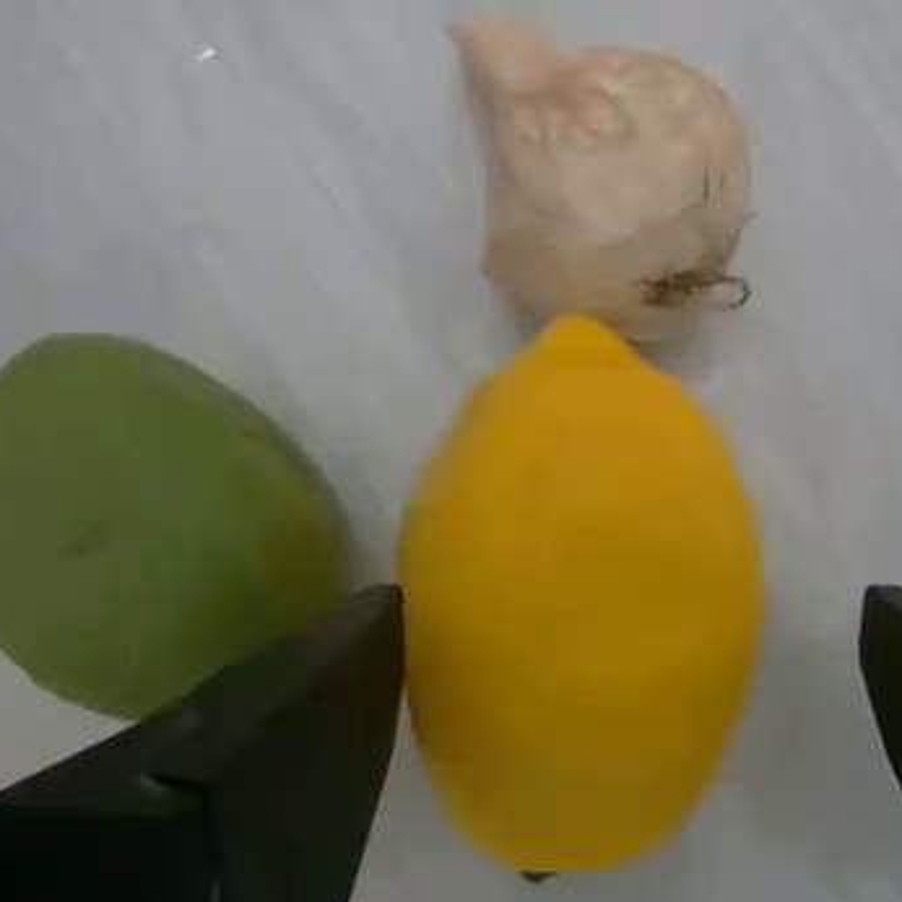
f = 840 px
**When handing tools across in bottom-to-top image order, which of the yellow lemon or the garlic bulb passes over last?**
the garlic bulb

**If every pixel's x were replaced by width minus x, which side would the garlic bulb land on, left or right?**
left

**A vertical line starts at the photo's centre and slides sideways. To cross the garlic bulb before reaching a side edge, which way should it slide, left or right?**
right

